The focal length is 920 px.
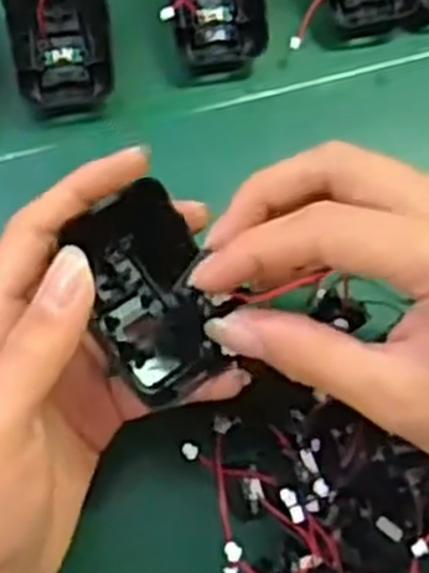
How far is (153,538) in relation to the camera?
0.356 meters

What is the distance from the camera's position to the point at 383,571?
13.48 inches

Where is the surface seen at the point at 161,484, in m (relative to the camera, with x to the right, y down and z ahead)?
(-0.020, 0.075, 0.359)

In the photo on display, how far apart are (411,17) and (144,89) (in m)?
0.129

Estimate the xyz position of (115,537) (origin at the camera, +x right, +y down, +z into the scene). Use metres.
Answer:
(-0.038, 0.094, 0.355)

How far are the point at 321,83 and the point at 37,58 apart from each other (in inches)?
5.10

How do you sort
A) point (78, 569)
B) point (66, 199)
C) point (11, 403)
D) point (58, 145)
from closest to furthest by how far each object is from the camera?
point (11, 403), point (66, 199), point (78, 569), point (58, 145)

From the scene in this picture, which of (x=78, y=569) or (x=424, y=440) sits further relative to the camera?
(x=78, y=569)

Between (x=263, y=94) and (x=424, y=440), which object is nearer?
(x=424, y=440)

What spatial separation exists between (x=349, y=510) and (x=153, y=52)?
0.214 meters

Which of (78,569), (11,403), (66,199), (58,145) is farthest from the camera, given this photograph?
(58,145)

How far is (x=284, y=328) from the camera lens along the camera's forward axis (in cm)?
29.1

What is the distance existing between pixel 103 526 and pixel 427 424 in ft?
0.456

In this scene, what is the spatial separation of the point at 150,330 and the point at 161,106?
12.5 centimetres

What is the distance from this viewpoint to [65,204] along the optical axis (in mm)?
300

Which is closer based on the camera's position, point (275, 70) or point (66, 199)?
point (66, 199)

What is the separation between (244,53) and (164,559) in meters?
0.216

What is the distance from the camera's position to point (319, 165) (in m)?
0.292

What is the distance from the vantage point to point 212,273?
0.942ft

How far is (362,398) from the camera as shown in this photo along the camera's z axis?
285 mm

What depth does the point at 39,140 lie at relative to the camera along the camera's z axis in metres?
0.403

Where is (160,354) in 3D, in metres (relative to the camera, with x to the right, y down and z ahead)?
(-0.019, 0.023, 0.326)

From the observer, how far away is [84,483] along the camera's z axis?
1.088 feet
